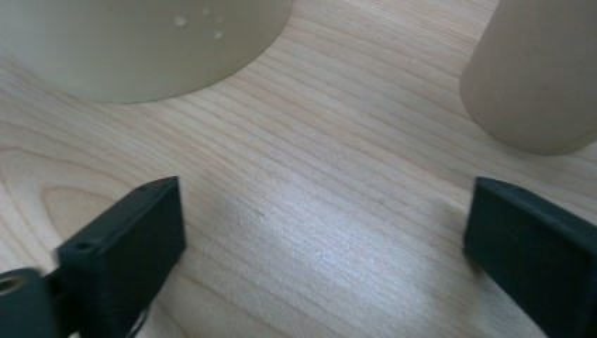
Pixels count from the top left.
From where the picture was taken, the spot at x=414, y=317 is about 9 centimetres away.
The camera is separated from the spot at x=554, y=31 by 8 centimetres.
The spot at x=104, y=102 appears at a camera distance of 12 centimetres.
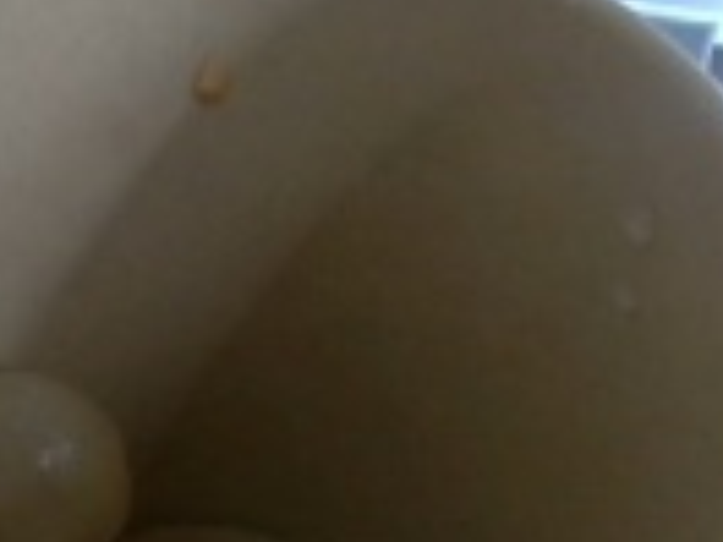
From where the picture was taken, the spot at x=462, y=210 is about 11 centimetres away.
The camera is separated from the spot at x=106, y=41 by 10 centimetres.
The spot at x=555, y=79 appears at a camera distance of 10 centimetres.
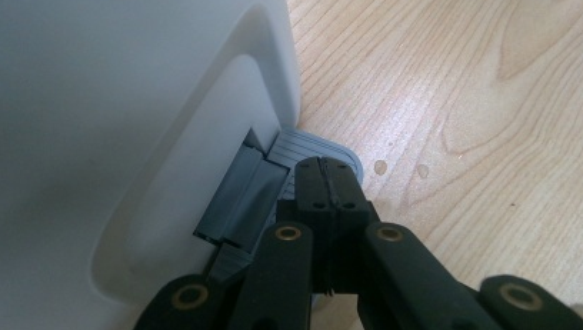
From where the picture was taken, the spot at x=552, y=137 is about 12 centimetres away.
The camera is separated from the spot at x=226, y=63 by 8 centimetres.
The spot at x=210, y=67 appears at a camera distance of 6 centimetres.
